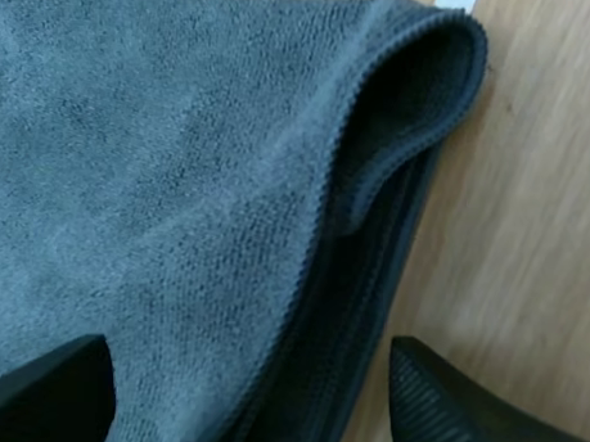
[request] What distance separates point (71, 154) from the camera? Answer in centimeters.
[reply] approximately 21.1cm
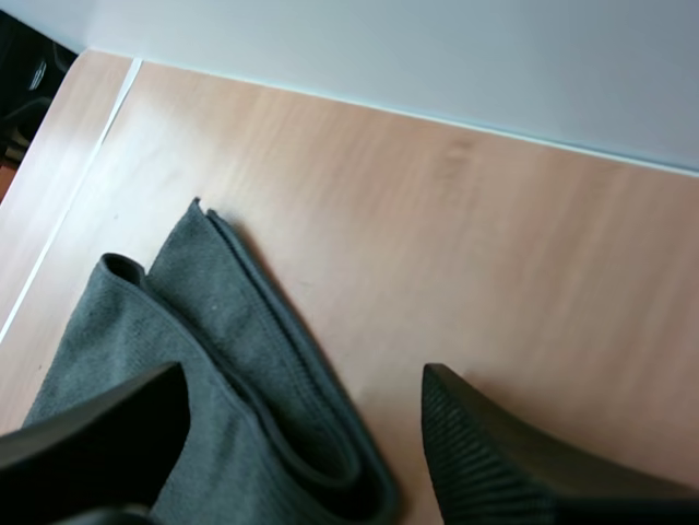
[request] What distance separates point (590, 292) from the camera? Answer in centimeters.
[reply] approximately 10.4cm
